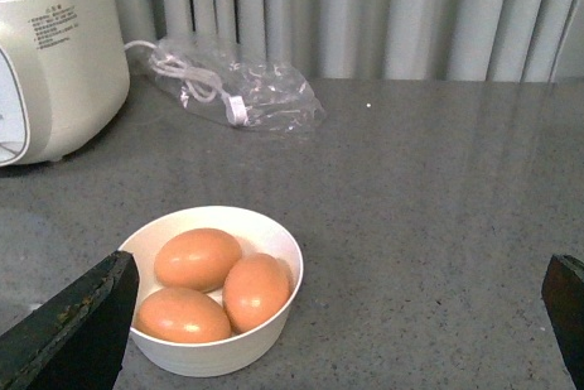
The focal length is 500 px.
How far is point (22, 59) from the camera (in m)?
0.407
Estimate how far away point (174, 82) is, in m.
0.614
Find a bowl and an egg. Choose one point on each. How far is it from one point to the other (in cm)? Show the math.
Bowl: pixel (257, 231), depth ≈ 35.1 cm
Egg: pixel (198, 256), depth ≈ 32.5 cm
Gap across the image ≈ 3.9 cm
Depth gap = 35.1 - 32.5 = 2.6 cm
Straight-line distance = sqrt(gap across the image^2 + depth gap^2) = sqrt(3.9^2 + 2.6^2) = 4.7 cm
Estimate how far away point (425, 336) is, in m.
0.317
